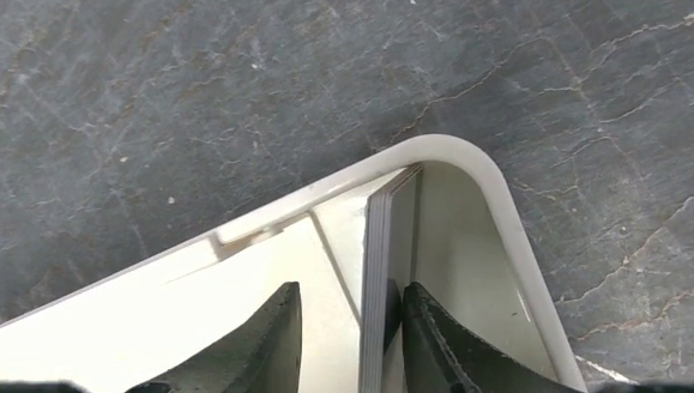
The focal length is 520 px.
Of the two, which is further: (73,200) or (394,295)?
(73,200)

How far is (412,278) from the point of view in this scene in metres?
0.168

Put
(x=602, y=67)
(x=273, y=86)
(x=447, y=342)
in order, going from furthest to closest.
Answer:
(x=273, y=86) → (x=602, y=67) → (x=447, y=342)

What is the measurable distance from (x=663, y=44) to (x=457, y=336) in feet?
0.346

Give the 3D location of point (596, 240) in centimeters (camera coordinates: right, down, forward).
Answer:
(7.7, 1.4, 15.8)

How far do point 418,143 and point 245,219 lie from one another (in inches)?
2.90

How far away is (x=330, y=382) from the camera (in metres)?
0.195

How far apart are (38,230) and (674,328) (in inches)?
10.01

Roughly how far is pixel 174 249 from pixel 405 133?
106mm

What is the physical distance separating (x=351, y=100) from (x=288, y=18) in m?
0.035

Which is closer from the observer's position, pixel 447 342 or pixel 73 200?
pixel 447 342

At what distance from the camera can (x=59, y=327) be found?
23.7 cm

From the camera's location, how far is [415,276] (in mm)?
172

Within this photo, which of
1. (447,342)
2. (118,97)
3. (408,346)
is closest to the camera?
(447,342)

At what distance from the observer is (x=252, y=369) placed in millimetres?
84

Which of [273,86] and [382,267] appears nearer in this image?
[382,267]

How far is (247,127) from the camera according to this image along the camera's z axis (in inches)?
7.51

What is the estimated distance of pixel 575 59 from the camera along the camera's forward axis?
5.98 inches

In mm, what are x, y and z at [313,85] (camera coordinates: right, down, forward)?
(-11, -37, 180)

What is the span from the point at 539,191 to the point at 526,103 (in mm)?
27

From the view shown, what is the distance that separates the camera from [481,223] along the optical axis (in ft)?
0.551

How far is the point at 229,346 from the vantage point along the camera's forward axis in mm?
95

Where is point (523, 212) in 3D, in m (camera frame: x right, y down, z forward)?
(0.056, 0.005, 0.164)
